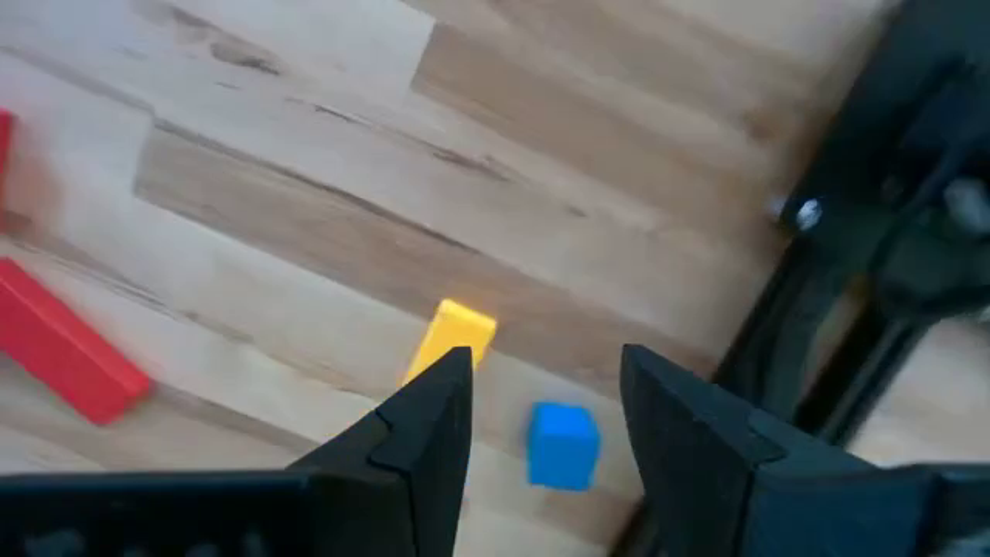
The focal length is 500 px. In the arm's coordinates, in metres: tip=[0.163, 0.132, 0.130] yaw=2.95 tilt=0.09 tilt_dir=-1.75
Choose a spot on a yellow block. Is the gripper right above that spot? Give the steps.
Yellow block: at (461, 327)
Going straight down, the gripper lands at: (526, 240)
Gap right in the image ~ -0.032 m
Gap up in the image ~ -0.041 m
Image right, in the arm's axes = (cos(yaw), sin(yaw)) = (cos(2.95), sin(2.95)) = (-0.982, 0.190)
Image up, in the arm's axes = (-sin(yaw), cos(yaw)) = (-0.190, -0.982)
Move = gap right * image right + gap up * image up = -0.032 * (-0.982, 0.190) + (-0.041) * (-0.190, -0.982) = (0.039, 0.034) m
Target = tip + move = (0.163, 0.132) + (0.039, 0.034) = (0.202, 0.166) m
Distance to move = sqrt(0.039**2 + 0.034**2) = 0.052 m
Lined up (within 0.02 m)? 0.052 >= 0.02, so no
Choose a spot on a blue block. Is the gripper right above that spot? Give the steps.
Blue block: at (565, 438)
Going straight down, the gripper lands at: (526, 240)
Gap right in the image ~ 0.019 m
Gap up in the image ~ -0.090 m
Image right, in the arm's axes = (cos(yaw), sin(yaw)) = (cos(2.95), sin(2.95)) = (-0.982, 0.190)
Image up, in the arm's axes = (-sin(yaw), cos(yaw)) = (-0.190, -0.982)
Move = gap right * image right + gap up * image up = 0.019 * (-0.982, 0.190) + (-0.090) * (-0.190, -0.982) = (-0.002, 0.092) m
Target = tip + move = (0.163, 0.132) + (-0.002, 0.092) = (0.161, 0.224) m
Distance to move = sqrt((-0.002)**2 + 0.092**2) = 0.092 m
Lined up (within 0.02 m)? 0.092 >= 0.02, so no
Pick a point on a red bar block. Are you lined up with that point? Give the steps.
Red bar block: at (50, 341)
Going straight down, the gripper lands at: (526, 240)
Gap right in the image ~ -0.229 m
Gap up in the image ~ -0.044 m
Image right, in the arm's axes = (cos(yaw), sin(yaw)) = (cos(2.95), sin(2.95)) = (-0.982, 0.190)
Image up, in the arm's axes = (-sin(yaw), cos(yaw)) = (-0.190, -0.982)
Move = gap right * image right + gap up * image up = -0.229 * (-0.982, 0.190) + (-0.044) * (-0.190, -0.982) = (0.233, 0.000) m
Target = tip + move = (0.163, 0.132) + (0.233, 0.000) = (0.396, 0.132) m
Distance to move = sqrt(0.233**2 + 0.000**2) = 0.233 m
Lined up (within 0.02 m)? 0.233 >= 0.02, so no
